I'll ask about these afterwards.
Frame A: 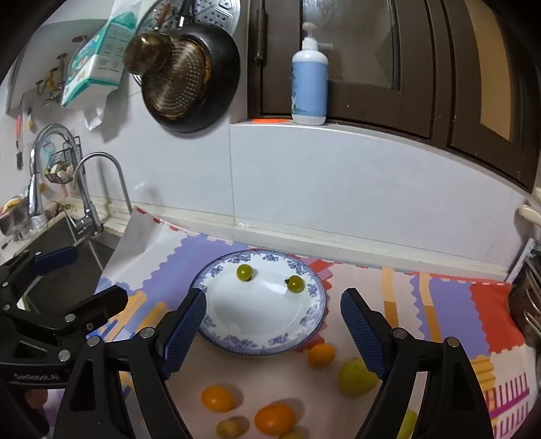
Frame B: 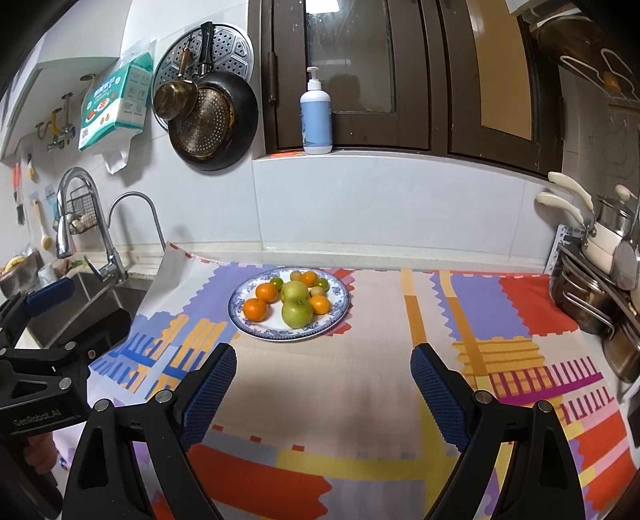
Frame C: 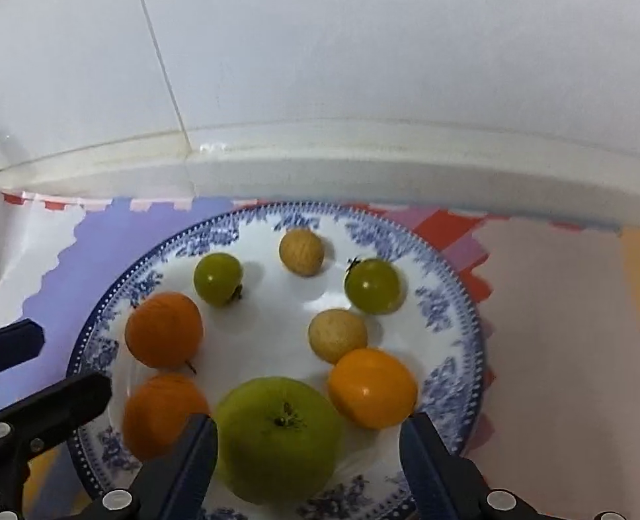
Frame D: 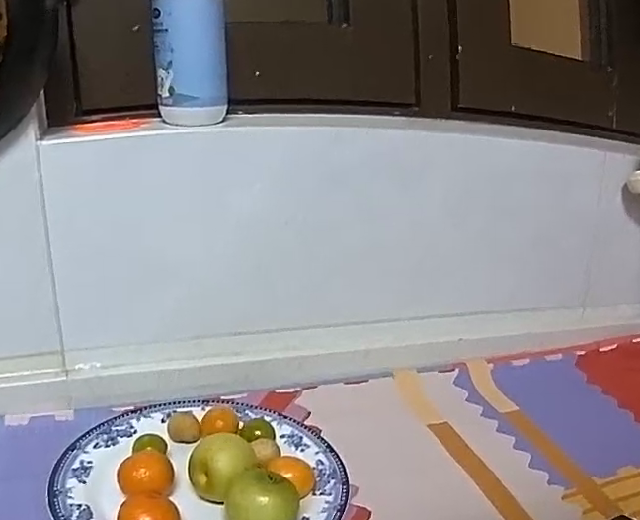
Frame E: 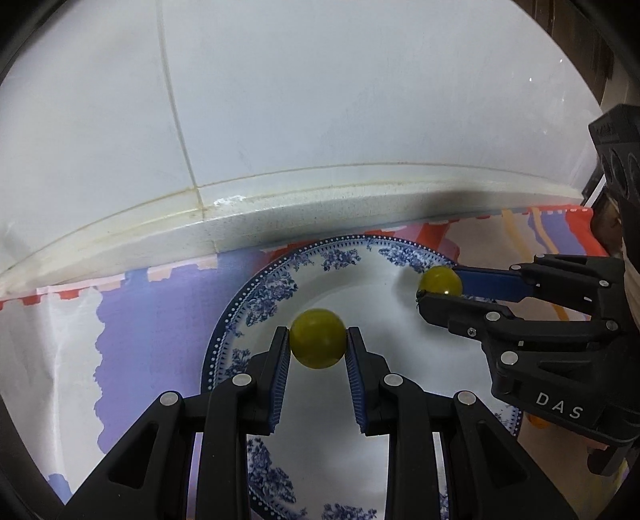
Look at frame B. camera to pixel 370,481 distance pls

7.0 inches

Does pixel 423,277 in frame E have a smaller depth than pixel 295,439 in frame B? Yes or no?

yes

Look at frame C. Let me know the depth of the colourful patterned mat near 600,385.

6.2 inches

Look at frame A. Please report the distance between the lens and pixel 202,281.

13.0 inches

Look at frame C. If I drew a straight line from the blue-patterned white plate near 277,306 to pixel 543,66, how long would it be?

8.1 inches

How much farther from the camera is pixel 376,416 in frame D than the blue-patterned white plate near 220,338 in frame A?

11.2 inches

